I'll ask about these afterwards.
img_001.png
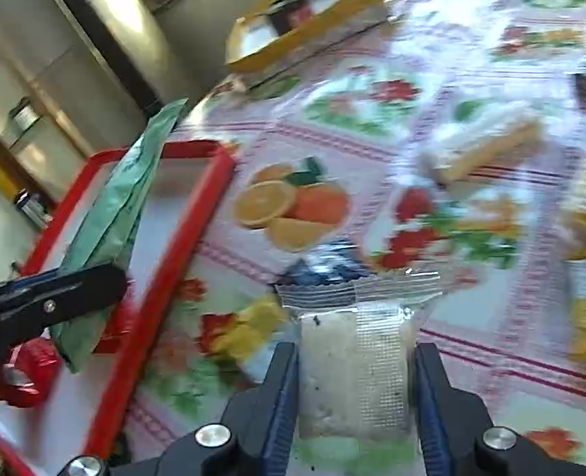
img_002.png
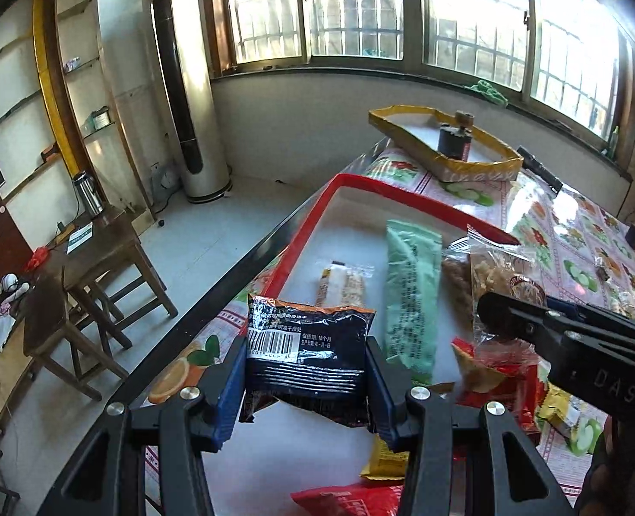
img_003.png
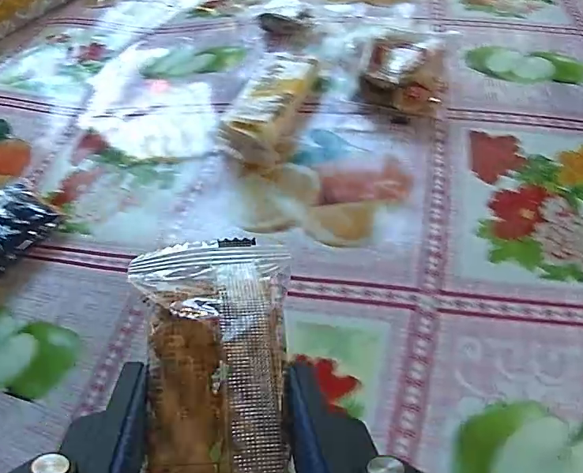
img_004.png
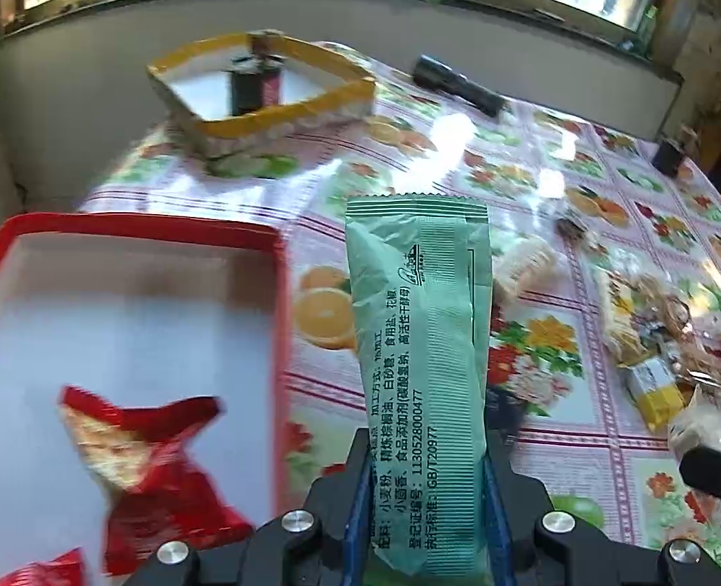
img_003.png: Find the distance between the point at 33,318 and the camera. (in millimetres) 201 millimeters
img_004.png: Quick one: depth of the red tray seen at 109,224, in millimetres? 219 millimeters
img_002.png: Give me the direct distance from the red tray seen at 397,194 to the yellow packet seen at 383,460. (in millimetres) 206 millimeters
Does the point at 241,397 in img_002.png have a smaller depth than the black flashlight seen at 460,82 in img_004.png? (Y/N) Y
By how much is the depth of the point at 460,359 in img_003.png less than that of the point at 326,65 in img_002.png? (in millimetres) 1029 millimeters
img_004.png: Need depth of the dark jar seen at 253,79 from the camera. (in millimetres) 356 millimeters
